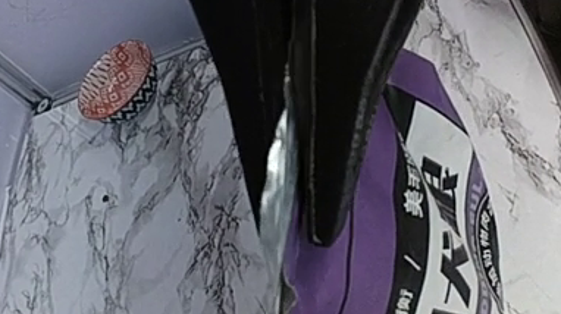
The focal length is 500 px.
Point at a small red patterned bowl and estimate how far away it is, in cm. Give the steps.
Position in the image: (107, 85)
Edge pixels: (86, 118), (151, 54)
Size in pixels = √((151 - 86)² + (118 - 54)²) = 91 px
Real size ≈ 11.3 cm
Depth = focal length × real size / size in pixels = 500 × 11.3 / 91 = 62.1 cm
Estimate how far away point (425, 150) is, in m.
0.163
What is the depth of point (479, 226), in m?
0.184
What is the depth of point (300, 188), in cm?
9.5
